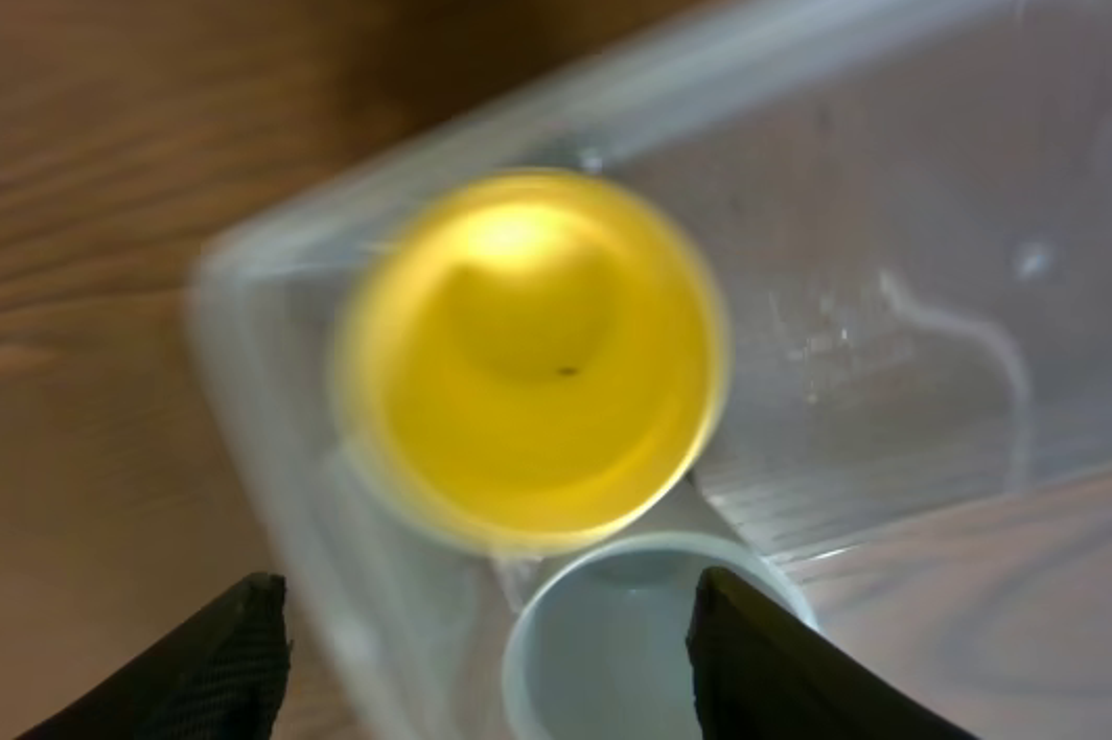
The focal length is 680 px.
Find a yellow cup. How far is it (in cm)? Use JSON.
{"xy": [531, 362], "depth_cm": 15.6}
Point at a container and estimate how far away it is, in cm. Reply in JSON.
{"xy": [878, 134], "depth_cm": 21.5}
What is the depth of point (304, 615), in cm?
28.1
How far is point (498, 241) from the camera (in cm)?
13.9
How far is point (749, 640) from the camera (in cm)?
7.5
